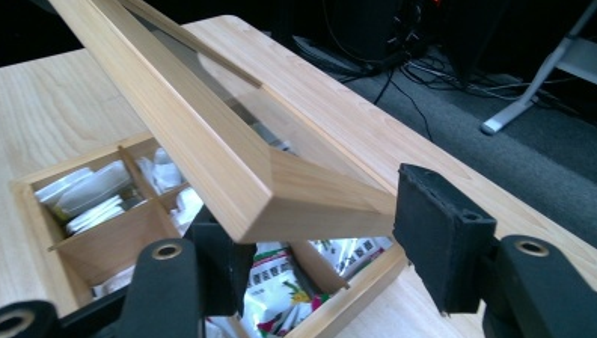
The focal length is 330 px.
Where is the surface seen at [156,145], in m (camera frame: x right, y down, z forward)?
(-0.132, -0.022, 0.303)

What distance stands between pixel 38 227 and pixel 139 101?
0.203 meters

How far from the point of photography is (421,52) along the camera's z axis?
77.65 inches

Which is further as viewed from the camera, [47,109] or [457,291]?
[47,109]

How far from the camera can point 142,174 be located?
265 millimetres

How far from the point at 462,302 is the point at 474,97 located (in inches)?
78.28

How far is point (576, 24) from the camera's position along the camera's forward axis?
1.410 metres

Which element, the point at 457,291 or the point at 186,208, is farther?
the point at 186,208

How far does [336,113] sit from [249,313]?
12.71 inches

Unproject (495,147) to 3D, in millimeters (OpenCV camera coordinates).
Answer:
(912, -102, 1507)

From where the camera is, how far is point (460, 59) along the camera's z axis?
65.41 inches

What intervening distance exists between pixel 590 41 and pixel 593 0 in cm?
19.6

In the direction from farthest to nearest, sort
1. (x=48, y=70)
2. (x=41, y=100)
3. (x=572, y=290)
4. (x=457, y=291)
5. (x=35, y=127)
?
1. (x=48, y=70)
2. (x=41, y=100)
3. (x=35, y=127)
4. (x=457, y=291)
5. (x=572, y=290)

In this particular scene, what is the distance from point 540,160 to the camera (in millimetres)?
1471

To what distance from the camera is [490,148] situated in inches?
58.98

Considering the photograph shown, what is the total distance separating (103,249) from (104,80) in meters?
0.321

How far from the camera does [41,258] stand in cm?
21.1

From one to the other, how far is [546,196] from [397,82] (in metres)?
0.898

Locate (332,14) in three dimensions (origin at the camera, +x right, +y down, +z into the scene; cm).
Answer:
(16.6, -75.4, 158.6)

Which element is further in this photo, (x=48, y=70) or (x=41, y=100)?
(x=48, y=70)

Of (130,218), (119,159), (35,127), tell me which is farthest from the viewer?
(35,127)

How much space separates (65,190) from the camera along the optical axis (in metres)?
0.253

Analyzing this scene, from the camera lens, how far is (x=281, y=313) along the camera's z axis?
213 millimetres
